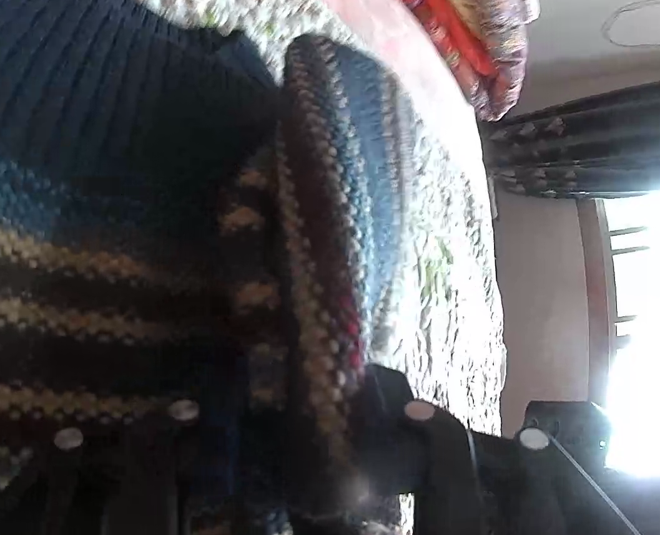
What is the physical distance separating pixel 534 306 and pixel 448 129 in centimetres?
197.6

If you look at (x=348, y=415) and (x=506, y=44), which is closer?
(x=348, y=415)

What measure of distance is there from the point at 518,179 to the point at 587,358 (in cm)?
120.6

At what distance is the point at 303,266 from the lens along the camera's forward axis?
101mm

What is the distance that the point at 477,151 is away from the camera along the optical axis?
78.5 cm

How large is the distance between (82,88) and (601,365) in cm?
254.3

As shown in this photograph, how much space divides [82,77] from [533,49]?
2601mm

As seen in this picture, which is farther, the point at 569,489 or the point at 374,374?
the point at 374,374

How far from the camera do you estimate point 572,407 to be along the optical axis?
219 millimetres

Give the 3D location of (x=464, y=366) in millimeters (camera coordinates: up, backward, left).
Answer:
(-134, -483, -182)

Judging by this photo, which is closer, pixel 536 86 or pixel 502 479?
pixel 502 479

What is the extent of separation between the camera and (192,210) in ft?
0.473

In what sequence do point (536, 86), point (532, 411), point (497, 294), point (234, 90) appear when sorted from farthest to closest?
1. point (536, 86)
2. point (497, 294)
3. point (532, 411)
4. point (234, 90)

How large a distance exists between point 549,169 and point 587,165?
0.263m

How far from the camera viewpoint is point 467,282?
0.518m

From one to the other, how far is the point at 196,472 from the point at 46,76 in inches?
5.25

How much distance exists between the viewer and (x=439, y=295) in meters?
0.407

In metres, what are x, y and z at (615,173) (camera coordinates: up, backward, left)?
(0.548, -1.840, -1.787)

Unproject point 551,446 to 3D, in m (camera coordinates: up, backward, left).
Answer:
(-0.042, -0.071, -0.052)

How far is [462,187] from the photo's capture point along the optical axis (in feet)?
1.846

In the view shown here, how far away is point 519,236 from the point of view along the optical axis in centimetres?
226.0

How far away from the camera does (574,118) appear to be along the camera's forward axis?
80.15 inches

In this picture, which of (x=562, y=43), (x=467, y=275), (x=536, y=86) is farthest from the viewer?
(x=536, y=86)
